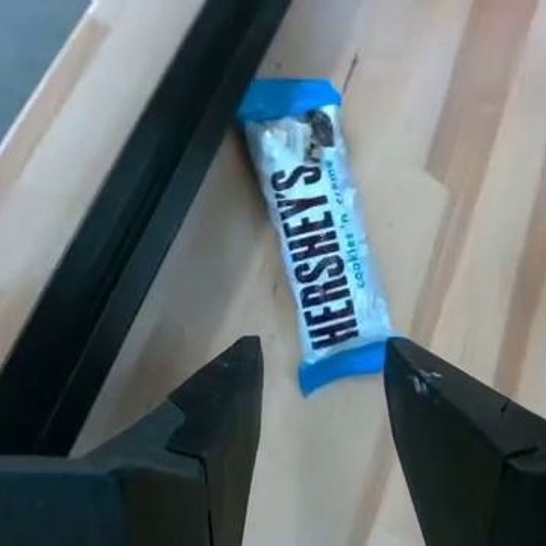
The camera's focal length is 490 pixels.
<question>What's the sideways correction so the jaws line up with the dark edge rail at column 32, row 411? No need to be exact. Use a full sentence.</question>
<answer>The left/right displacement of the dark edge rail relative to the tool tip is 6 cm to the left.</answer>
